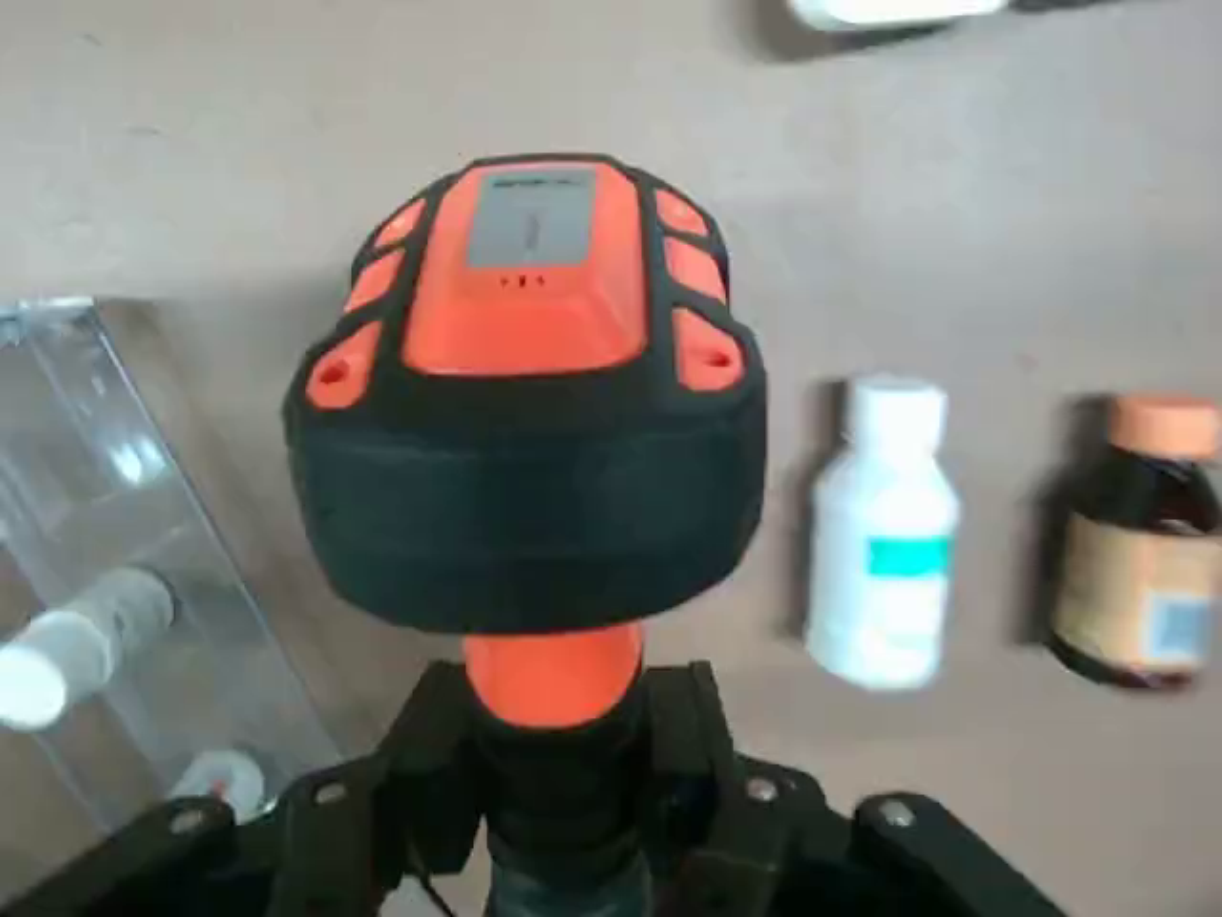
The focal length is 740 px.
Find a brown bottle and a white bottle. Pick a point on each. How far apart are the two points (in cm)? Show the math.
Brown bottle: at (1138, 543), depth ≈ 24.2 cm
White bottle: at (877, 535), depth ≈ 23.6 cm
Gap across the image ≈ 9.0 cm
Depth gap = 24.2 - 23.6 = 0.6 cm
Straight-line distance = √(gap across the image² + depth gap²) = √(9.0² + 0.6²) = 9.0 cm
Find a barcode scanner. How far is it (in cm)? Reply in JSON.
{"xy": [527, 381], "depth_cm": 8.0}
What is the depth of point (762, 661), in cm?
29.3
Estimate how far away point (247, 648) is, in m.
0.288
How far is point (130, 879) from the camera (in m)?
0.084
